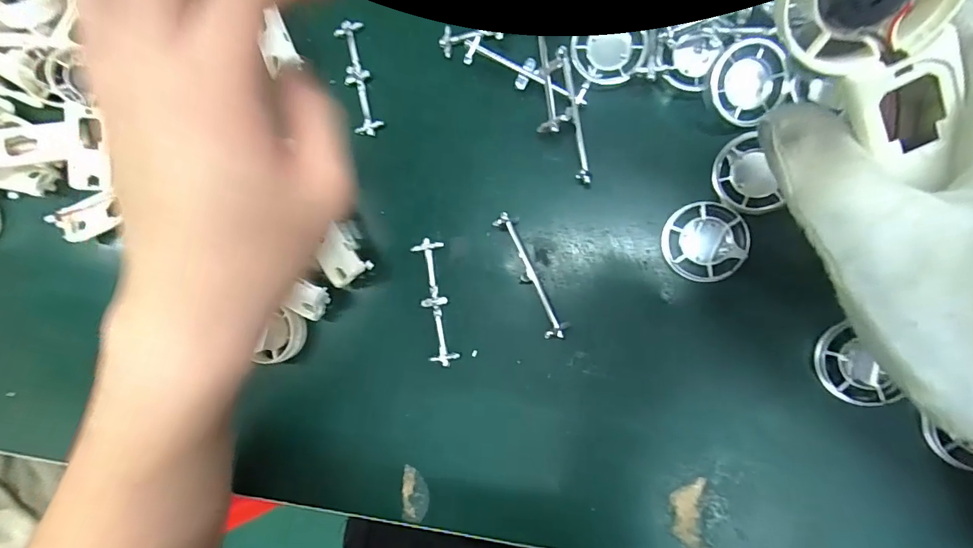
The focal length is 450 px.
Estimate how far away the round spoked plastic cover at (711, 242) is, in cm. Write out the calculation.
Edges: (660, 242), (751, 242)
True span ~ 4.5 cm
Span in pixels = 751 - 660 = 91 px
Distance from the camera = focal length * true span / span in pixels = 450 * 4.5 / 91 = 22.3 cm
